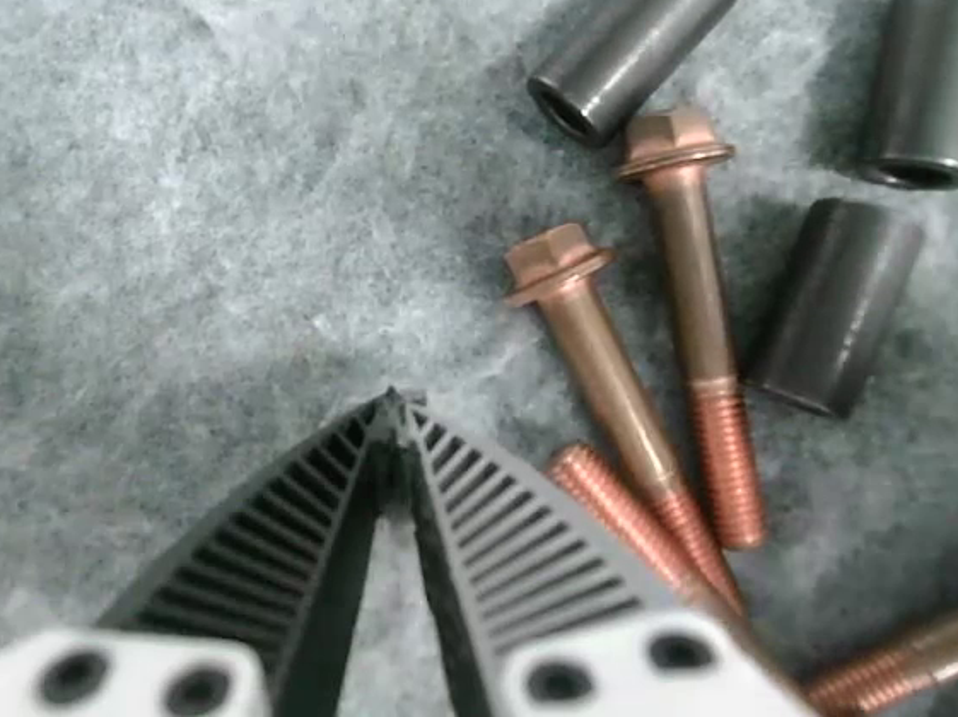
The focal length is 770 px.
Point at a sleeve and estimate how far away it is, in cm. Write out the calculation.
Position in the image: (835, 309)
Edge pixels: (796, 404), (874, 205)
Size in the image = sqrt((874 - 796)**2 + (404 - 205)**2) = 214 px
Actual size ~ 3.3 cm
Depth = focal length * actual size / size in the image = 770 * 3.3 / 214 = 11.9 cm
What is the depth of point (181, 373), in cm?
14.3
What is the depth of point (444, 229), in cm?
14.0
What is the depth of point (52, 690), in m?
0.069
